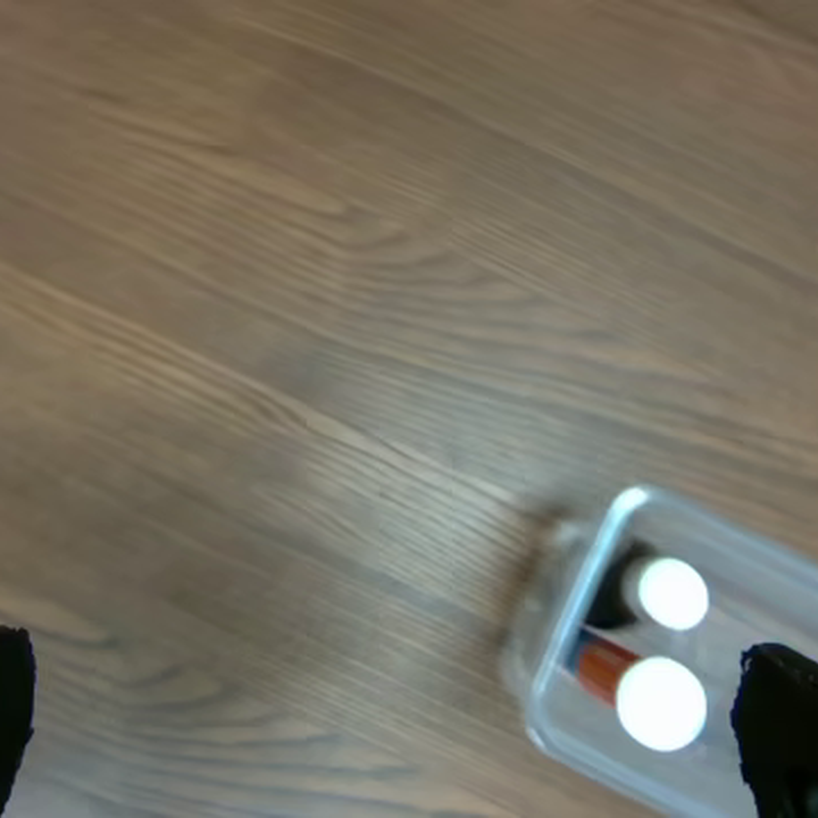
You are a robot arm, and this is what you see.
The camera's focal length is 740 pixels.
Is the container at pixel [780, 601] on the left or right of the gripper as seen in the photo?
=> right
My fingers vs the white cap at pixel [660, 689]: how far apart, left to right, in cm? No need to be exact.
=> 11 centimeters right
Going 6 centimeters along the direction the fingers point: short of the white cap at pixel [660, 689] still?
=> yes
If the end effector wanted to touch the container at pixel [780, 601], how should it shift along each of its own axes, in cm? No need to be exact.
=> 24 centimeters right; 23 centimeters down; 28 centimeters forward
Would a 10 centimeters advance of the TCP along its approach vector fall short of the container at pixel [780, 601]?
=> yes
